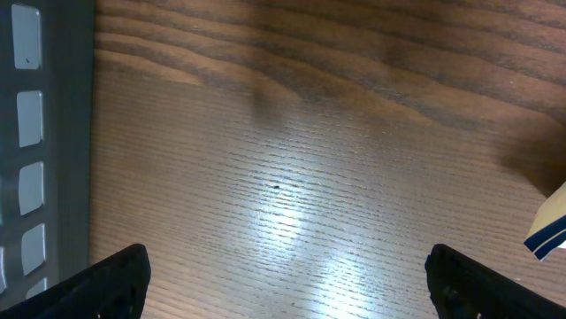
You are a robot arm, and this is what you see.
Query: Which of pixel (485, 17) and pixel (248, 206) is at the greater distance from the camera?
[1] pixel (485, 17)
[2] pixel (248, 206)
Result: [2]
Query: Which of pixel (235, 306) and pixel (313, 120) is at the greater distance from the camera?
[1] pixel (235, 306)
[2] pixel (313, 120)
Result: [1]
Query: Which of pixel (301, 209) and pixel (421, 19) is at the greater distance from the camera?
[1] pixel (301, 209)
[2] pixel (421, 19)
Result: [1]
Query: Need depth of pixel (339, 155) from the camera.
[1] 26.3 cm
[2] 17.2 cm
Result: [2]
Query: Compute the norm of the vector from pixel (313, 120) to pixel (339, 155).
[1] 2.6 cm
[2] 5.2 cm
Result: [1]
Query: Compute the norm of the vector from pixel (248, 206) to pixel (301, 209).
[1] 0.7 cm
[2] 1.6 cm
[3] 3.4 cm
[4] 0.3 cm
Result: [3]
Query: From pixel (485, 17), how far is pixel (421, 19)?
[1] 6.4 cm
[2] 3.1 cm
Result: [2]
